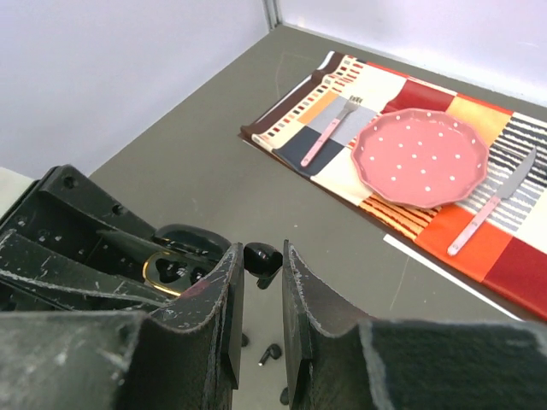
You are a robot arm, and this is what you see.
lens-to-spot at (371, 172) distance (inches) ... 21
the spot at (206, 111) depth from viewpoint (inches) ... 27
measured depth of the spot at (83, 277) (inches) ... 8
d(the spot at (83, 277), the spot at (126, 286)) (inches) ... 1
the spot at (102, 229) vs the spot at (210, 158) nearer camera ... spot at (102, 229)
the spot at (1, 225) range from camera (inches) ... 7
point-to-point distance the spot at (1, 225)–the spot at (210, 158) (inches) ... 18
